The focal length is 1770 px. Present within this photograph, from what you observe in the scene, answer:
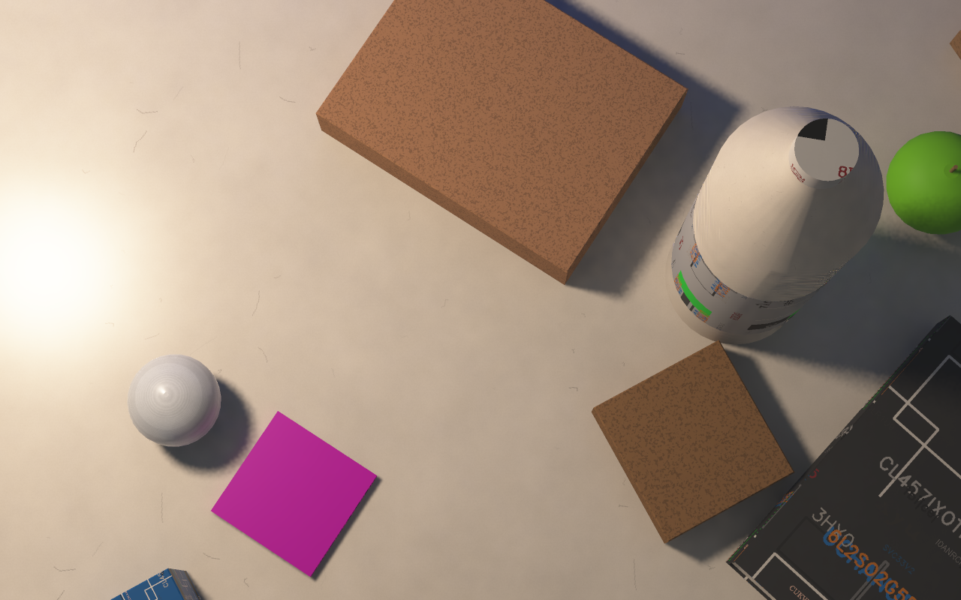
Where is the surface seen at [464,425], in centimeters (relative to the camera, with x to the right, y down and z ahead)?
(-1.0, 7.9, 111.0)

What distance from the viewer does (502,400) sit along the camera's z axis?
1113mm

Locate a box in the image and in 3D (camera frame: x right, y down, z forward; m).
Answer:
(691, 441), at (0.130, 0.087, 1.083)

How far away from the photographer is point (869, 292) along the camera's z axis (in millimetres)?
1124

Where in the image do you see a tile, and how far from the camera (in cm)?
[293,493], 109.7 cm

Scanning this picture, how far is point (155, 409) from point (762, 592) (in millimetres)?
387

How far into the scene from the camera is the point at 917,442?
3.523 ft

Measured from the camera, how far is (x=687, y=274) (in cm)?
103.2

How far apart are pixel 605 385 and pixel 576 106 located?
6.94 inches

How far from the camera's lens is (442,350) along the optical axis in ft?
3.670

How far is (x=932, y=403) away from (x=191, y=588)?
1.527 ft

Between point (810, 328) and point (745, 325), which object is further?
point (810, 328)

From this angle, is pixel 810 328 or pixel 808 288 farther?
pixel 810 328

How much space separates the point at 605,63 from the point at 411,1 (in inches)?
5.06

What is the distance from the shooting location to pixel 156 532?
43.26 inches

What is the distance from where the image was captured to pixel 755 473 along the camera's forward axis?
1079 millimetres

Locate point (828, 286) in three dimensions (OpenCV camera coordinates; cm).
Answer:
(22.2, -0.9, 112.5)

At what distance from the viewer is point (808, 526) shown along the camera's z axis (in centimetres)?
106.5

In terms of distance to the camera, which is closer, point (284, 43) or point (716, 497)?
point (716, 497)
